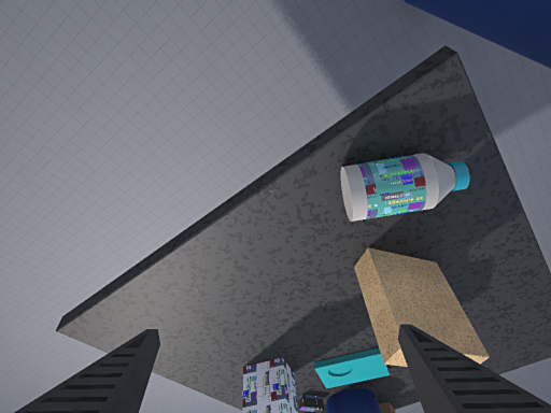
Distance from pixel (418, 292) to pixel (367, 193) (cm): 17.5
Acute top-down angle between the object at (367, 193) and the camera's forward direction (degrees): 85
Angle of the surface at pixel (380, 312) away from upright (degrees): 0
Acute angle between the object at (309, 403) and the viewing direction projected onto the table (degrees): 62
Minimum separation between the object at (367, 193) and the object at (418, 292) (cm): 9.2
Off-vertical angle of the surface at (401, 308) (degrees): 0
